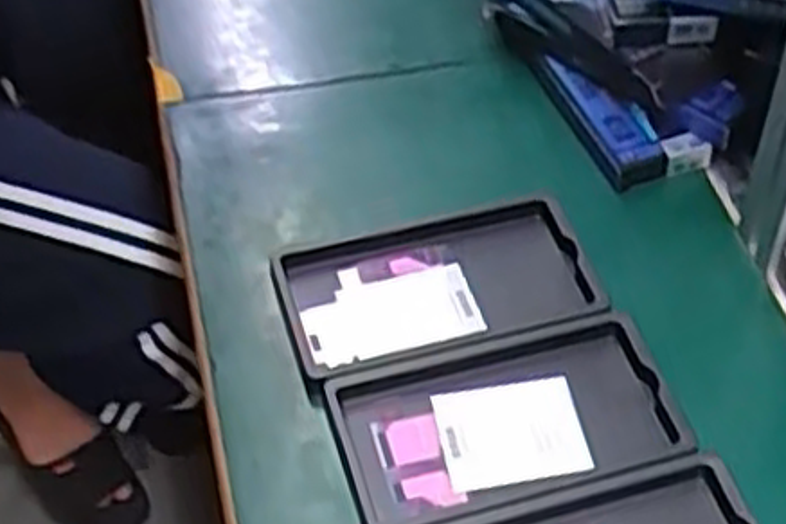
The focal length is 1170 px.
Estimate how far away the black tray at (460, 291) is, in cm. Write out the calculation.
Endpoints: (286, 324), (582, 249)
True span ~ 16.0 cm
Span in the image = sqrt((582 - 286)**2 + (324 - 249)**2) = 305 px
Depth = focal length * true span / span in the image = 1170 * 16.0 / 305 = 61.4 cm
